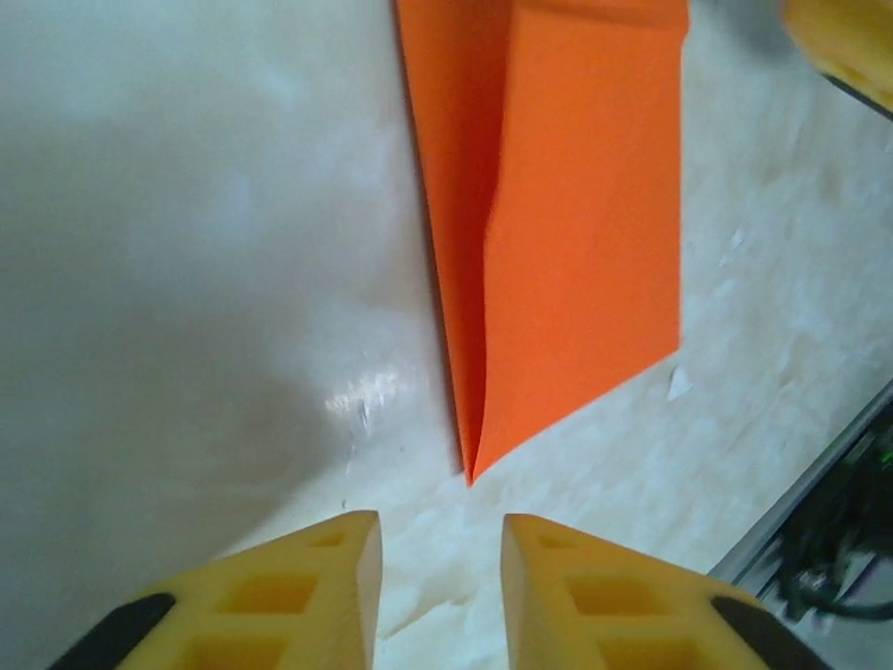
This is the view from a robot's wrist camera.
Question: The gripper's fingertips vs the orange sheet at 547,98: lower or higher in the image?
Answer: Lower.

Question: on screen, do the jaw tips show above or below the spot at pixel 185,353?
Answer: Below.

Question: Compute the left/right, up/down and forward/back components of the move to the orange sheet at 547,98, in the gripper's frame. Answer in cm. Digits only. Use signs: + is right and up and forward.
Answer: (2.3, 6.7, 6.5)

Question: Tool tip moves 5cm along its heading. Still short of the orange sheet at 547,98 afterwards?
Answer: Yes.

